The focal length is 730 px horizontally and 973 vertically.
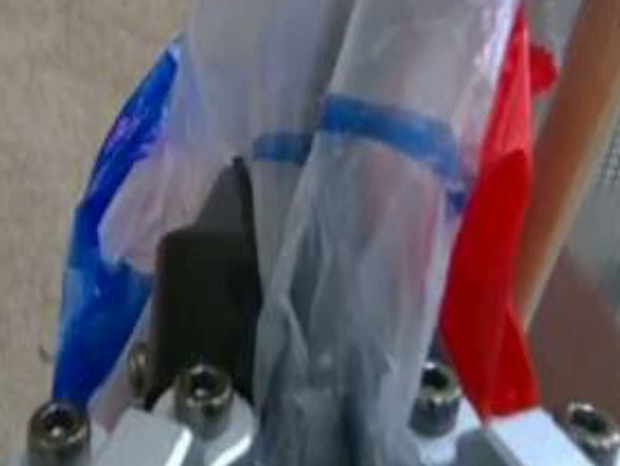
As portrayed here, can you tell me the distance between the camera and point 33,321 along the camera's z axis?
472 mm

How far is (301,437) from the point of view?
9.8cm

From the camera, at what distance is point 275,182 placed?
0.11m

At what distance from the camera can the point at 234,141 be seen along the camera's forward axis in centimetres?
12.1

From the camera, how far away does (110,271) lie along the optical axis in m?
0.14

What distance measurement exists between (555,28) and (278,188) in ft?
0.20

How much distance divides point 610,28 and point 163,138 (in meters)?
0.08

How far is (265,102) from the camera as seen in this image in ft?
0.38

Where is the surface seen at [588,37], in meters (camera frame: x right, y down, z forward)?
(0.049, -0.026, 0.137)

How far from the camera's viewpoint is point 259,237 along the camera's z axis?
0.364 feet

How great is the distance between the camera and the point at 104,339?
143 millimetres

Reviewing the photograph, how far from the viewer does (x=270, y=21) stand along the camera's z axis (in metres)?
0.11

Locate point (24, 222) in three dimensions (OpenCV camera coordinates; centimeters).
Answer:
(-20.1, -0.5, 48.7)

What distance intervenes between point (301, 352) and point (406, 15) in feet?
0.12

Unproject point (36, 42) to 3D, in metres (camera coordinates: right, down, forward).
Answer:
(-0.208, -0.109, 0.527)
